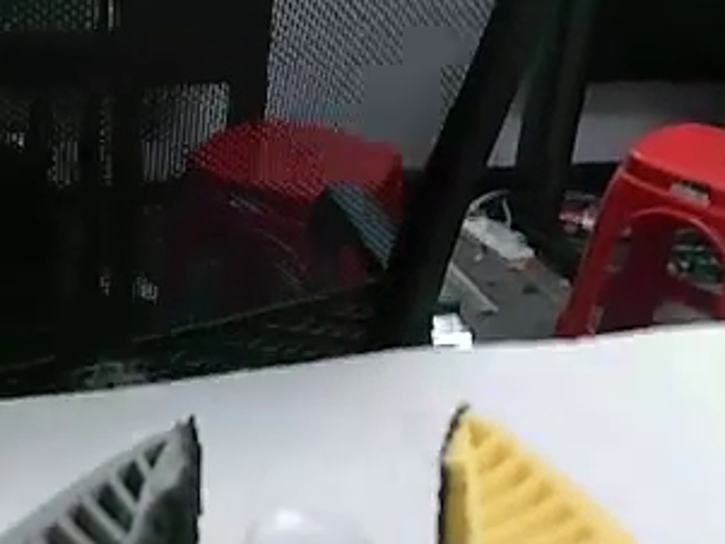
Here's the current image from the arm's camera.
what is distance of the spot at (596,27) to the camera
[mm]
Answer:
about 2053 mm
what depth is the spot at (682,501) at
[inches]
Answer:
about 14.8 in
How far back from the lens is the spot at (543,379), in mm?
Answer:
about 432 mm
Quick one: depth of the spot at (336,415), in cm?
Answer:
about 40.5 cm
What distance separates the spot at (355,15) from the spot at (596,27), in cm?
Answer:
about 159.6 cm
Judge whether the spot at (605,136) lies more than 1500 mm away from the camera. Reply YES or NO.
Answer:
YES
